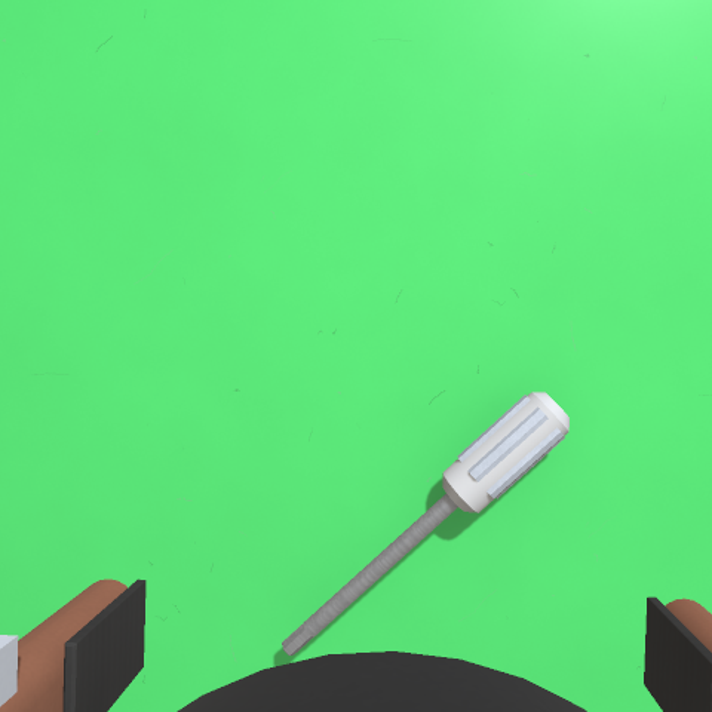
pre-approach end effector alignment for the screwdriver: right 0.020 meters, up 0.012 meters
pixel x=215, y=28 lateral side relative to the gripper: left
left or right from the gripper to pixel x=528, y=60: right
forward distance from the gripper tips along the tool axis to the screwdriver: 0.077 meters
